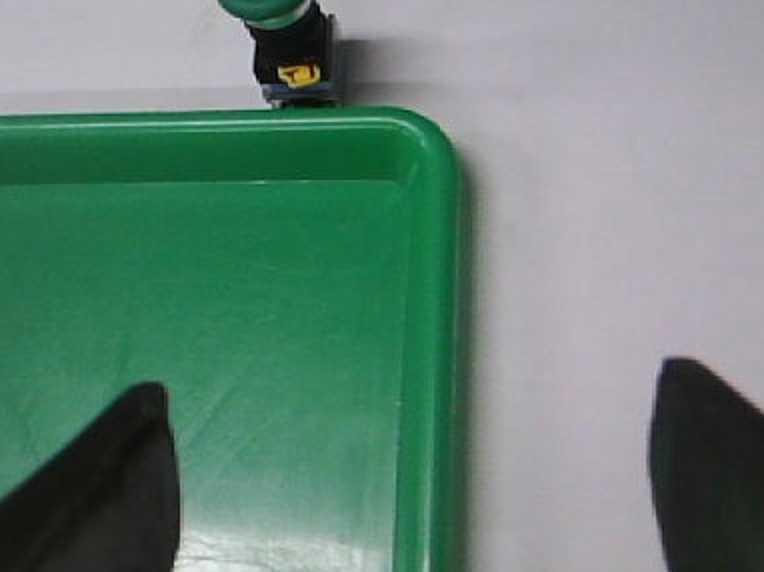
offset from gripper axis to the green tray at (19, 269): Left 158 millimetres; down 103 millimetres.
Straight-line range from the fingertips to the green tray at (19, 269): 320 millimetres.
